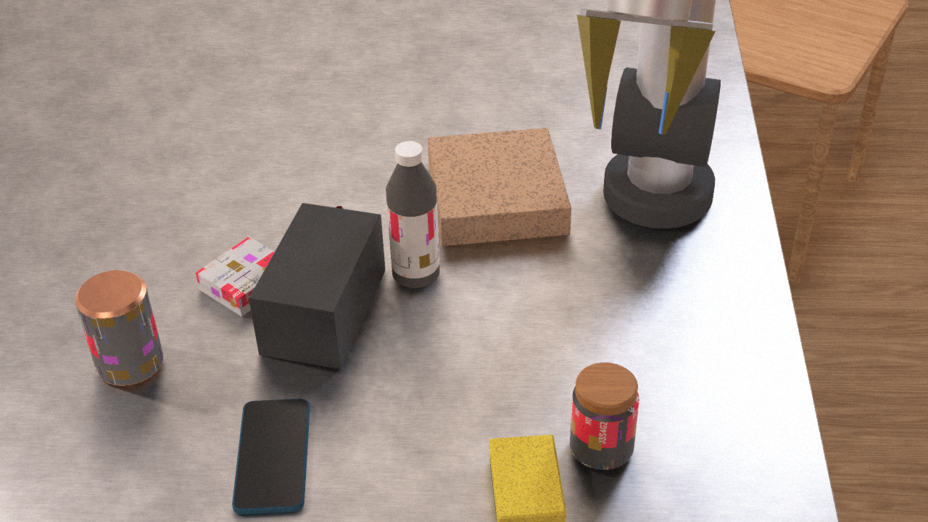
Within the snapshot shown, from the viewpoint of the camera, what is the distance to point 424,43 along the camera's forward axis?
1.88 m

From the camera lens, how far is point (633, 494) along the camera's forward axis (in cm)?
122.9

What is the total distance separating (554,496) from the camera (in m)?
1.19

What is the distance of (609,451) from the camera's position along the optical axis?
1227mm

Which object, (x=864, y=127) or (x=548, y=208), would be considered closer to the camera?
(x=548, y=208)

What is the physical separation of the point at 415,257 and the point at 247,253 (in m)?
0.20

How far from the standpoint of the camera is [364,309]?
4.664 feet

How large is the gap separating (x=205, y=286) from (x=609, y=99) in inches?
25.44

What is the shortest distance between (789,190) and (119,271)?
178.4cm

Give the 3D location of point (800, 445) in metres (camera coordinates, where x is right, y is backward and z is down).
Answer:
(0.345, -1.272, 0.189)

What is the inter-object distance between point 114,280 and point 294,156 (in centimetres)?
40.9

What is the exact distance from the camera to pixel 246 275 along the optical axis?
144.2 cm

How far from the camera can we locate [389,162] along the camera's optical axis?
165.2 cm

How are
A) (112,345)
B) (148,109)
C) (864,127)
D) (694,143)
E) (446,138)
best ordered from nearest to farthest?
(112,345) → (694,143) → (446,138) → (148,109) → (864,127)

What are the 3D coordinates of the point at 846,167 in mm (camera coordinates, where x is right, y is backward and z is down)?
(862, -2792, -212)

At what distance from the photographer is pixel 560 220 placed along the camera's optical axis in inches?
59.59

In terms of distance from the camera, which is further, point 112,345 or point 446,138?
point 446,138
